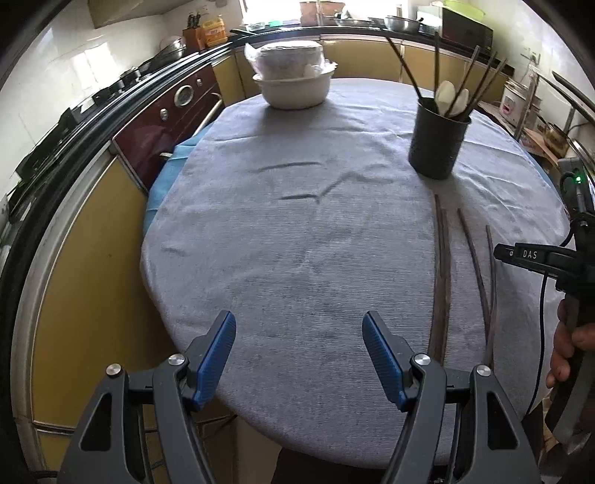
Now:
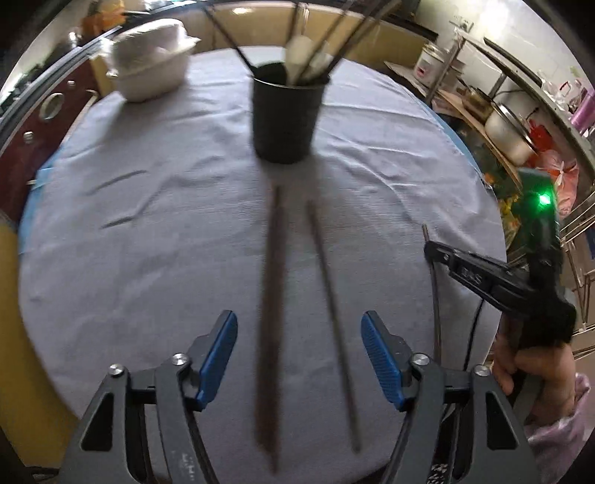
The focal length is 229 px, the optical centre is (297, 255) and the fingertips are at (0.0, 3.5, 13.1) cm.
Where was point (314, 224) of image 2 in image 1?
[463, 225]
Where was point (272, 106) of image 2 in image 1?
[432, 132]
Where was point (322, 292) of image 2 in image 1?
[473, 273]
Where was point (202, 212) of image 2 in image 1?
[381, 203]
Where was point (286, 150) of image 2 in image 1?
[439, 168]
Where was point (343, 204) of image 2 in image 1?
[478, 215]
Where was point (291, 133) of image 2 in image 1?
[445, 155]
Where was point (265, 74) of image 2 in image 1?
[427, 106]
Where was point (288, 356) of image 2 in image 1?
[454, 317]
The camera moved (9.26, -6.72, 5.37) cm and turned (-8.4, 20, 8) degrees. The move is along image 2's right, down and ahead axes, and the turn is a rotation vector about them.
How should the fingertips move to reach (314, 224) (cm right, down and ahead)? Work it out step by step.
In image 1: (463, 225)
Lens distortion: too large to triangulate
Estimated depth: about 22.1 cm
Right of the camera = (x - centre x) * depth / focal length = (314 - 297) * 22.1 / 229 = 1.6 cm
Down from the camera = (y - centre y) * depth / focal length = (224 - 255) * 22.1 / 229 = -3.0 cm
Offset = (right, down, depth) - fingertips = (1.6, -3.0, 22.1) - (0.0, 3.5, 13.1) = (1.6, -6.5, 9.0) cm
Between the fingers? no
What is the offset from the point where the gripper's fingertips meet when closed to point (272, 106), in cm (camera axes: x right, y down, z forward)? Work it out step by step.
In image 1: (432, 132)
Lens distortion: too large to triangulate
Estimated depth: about 17.9 cm
Right of the camera: about -2.3 cm
Down from the camera: about -13.8 cm
Offset = (right, down, depth) - fingertips = (-2.3, -13.8, 17.9) - (0.0, 3.5, 13.1) = (-2.3, -17.3, 4.8) cm
Between the fingers? no
